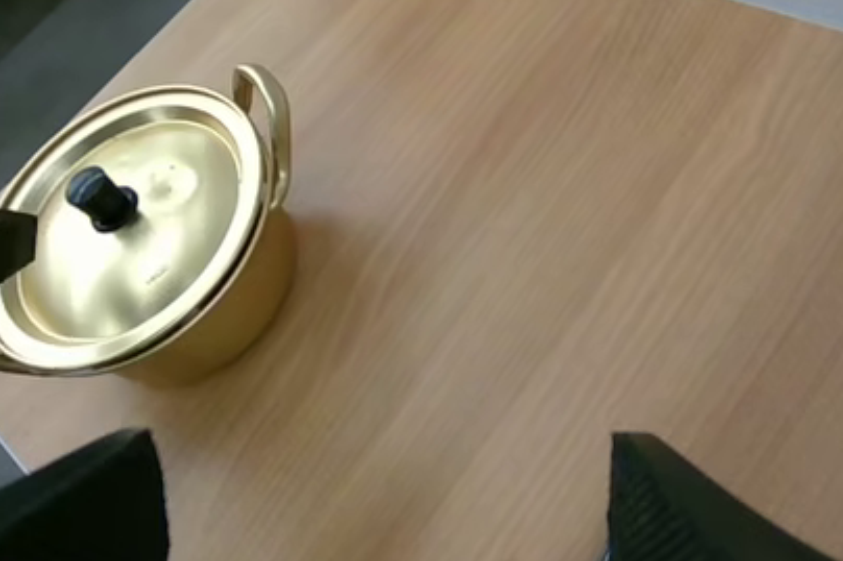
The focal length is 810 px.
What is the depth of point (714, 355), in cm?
36.5
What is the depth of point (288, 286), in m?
0.45
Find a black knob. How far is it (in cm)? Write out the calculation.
Pixel: (107, 203)
Edge pixels: (77, 173), (125, 221)
Apparent size = √((125 − 77)² + (221 − 173)²) = 68 px
Actual size ≈ 3.3 cm
Depth = focal length × actual size ÷ apparent size = 810 × 3.3 ÷ 68 = 39.3 cm
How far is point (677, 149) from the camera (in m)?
0.43
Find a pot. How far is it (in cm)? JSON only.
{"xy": [163, 267], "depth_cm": 39.3}
